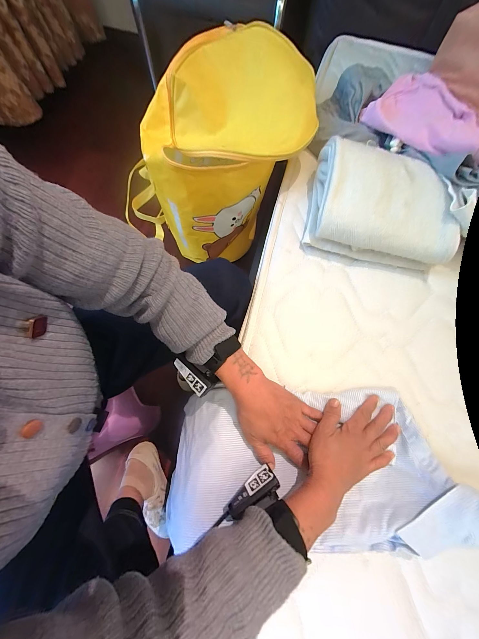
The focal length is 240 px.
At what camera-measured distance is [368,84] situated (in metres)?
0.504

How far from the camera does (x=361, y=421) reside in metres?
0.346

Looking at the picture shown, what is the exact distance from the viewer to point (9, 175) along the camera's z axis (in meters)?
0.170

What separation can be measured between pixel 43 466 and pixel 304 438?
302mm

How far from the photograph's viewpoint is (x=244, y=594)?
0.203 meters

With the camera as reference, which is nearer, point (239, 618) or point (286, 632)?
point (239, 618)

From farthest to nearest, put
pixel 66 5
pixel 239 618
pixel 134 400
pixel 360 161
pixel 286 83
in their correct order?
pixel 66 5 → pixel 134 400 → pixel 286 83 → pixel 360 161 → pixel 239 618

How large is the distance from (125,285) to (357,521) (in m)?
0.411

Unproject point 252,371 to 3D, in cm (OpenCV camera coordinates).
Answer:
(1.7, 7.1, 32.5)

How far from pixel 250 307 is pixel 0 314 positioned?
12.42 inches

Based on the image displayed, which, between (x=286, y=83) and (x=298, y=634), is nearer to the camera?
(x=298, y=634)

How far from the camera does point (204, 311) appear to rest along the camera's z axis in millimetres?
303

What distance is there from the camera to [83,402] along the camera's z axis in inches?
10.63

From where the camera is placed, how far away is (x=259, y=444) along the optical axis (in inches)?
13.13

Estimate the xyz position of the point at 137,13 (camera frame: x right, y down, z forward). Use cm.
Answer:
(-32.1, -96.5, 75.3)

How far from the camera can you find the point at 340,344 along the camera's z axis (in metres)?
0.414

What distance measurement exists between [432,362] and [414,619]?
336 mm

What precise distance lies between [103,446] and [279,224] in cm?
64.6

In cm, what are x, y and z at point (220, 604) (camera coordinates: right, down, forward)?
(-1.6, 23.8, 19.9)

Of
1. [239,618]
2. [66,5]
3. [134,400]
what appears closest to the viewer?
[239,618]

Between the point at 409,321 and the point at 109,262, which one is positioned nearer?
the point at 109,262

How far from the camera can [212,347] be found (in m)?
0.302

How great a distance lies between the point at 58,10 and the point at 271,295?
1.474m
